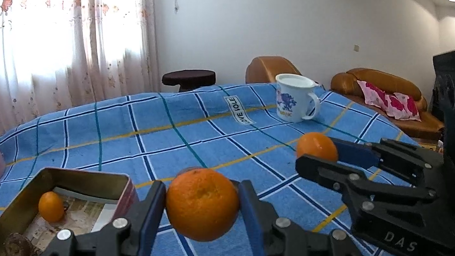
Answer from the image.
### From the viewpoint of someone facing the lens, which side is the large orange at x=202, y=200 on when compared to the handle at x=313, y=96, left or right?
right

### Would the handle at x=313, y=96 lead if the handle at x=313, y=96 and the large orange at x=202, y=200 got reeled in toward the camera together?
no

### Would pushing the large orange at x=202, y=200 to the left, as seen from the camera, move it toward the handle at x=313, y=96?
no

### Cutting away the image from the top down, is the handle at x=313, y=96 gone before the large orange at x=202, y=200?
yes

